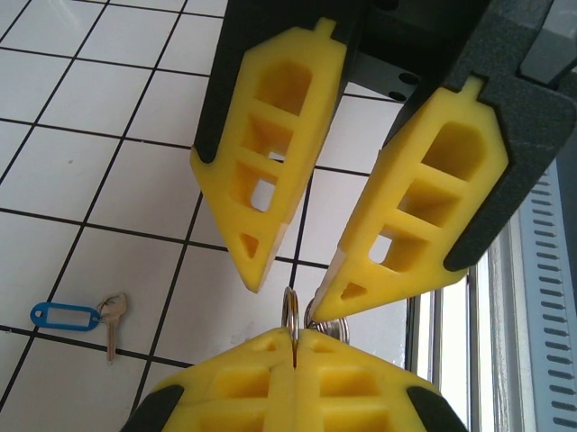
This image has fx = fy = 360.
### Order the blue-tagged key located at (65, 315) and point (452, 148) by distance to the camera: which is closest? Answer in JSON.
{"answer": "point (452, 148)"}

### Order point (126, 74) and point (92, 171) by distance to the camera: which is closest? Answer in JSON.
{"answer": "point (92, 171)"}

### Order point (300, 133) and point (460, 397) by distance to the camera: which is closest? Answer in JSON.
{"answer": "point (300, 133)"}

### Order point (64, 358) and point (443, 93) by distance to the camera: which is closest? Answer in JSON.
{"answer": "point (443, 93)"}

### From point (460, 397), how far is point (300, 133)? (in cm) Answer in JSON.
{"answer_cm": 27.8}

